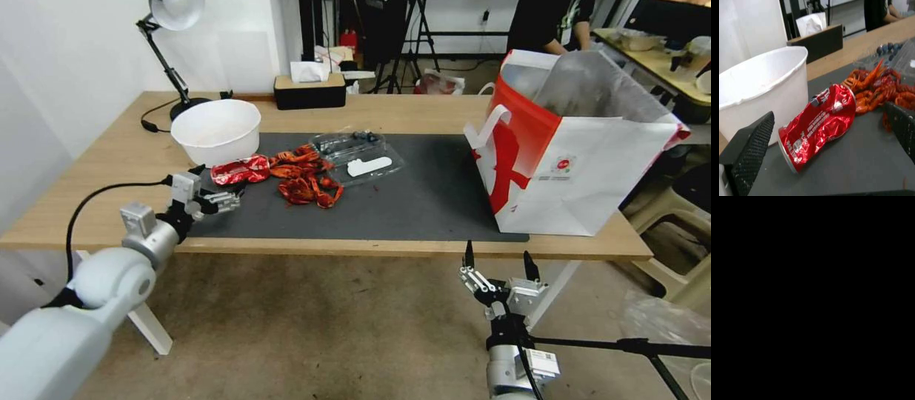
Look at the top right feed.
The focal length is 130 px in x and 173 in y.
So how far away from us is the can seen at column 817, row 126 in this picture (inches)? Roughly 7.5 inches.
Can you measure the can seen at column 817, row 126 to the spot at pixel column 853, row 51 (inches)? It's about 16.0 inches.
At what distance from the camera does the spot at pixel column 853, row 51 appear (inches)? Estimated at 20.9 inches.
Check the photo: how much farther is the spot at pixel column 897, row 26 than the spot at pixel column 861, row 160 (inches)? Approximately 19.2 inches.
What's the straight distance from the spot at pixel column 901, row 62 over to the spot at pixel column 874, row 72 (inches)? It's about 4.1 inches.
